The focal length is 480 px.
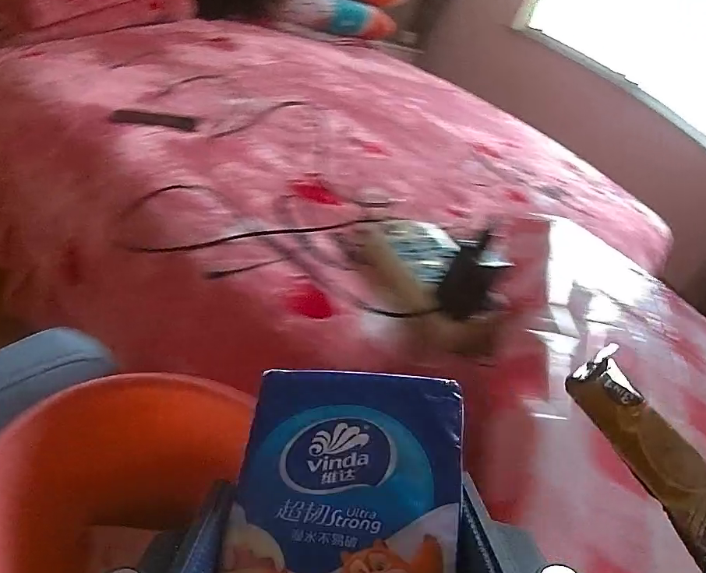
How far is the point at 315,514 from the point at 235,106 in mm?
856

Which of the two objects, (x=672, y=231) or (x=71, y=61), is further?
(x=672, y=231)

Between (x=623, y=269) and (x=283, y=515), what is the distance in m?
0.549

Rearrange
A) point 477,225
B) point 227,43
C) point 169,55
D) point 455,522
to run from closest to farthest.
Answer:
point 455,522, point 477,225, point 169,55, point 227,43

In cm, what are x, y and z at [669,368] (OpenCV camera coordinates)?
(29.3, 6.3, 36.8)

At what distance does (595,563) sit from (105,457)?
0.294 m

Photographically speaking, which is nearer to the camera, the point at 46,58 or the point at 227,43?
the point at 46,58

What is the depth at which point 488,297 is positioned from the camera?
1.424 feet

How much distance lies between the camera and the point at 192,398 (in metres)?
0.275

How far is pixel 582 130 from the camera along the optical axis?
2448mm

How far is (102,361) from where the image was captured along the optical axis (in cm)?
34.0

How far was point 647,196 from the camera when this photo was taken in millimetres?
2303

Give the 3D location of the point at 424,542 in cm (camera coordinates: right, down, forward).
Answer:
(1.5, 5.1, 8.5)

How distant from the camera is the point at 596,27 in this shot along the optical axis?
228.4 cm

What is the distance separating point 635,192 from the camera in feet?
7.696

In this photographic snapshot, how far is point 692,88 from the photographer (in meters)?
2.029

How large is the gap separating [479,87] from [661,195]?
4.104ft

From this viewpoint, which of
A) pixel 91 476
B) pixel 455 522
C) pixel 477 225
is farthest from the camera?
pixel 477 225

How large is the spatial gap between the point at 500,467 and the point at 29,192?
68.1 centimetres

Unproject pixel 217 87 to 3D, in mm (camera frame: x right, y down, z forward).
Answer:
(-270, -418, 900)

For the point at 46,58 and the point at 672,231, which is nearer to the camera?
the point at 46,58

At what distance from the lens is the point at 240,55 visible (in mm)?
1180

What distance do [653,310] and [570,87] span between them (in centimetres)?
248.2
